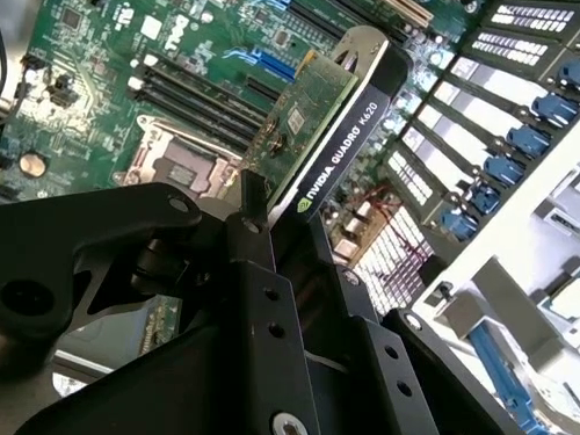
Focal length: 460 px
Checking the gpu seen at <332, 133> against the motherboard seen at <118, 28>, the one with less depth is the gpu.
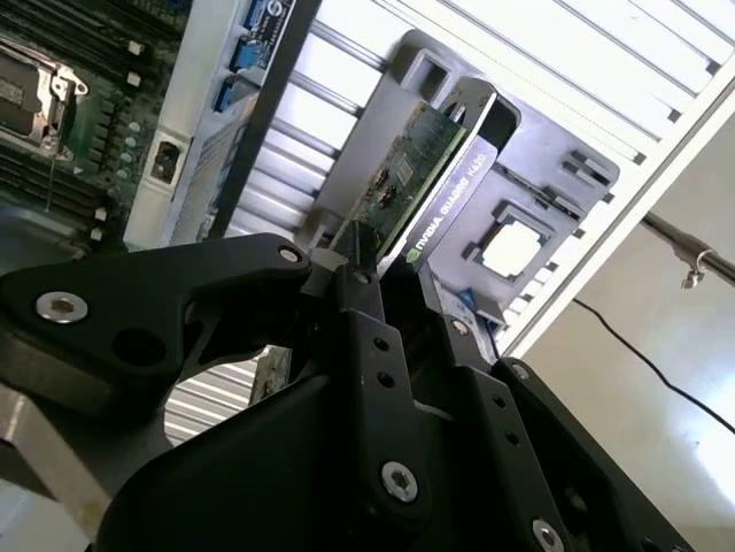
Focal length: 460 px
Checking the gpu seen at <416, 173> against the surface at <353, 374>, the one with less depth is the surface at <353, 374>.
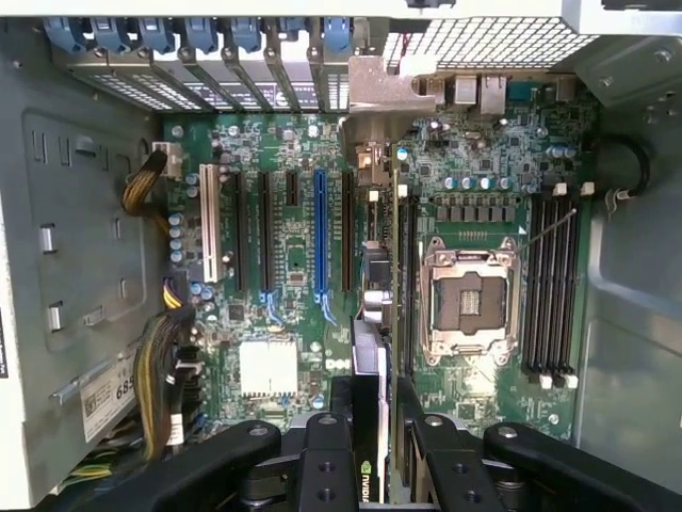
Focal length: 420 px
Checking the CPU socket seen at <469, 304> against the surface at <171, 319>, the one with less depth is the surface at <171, 319>.
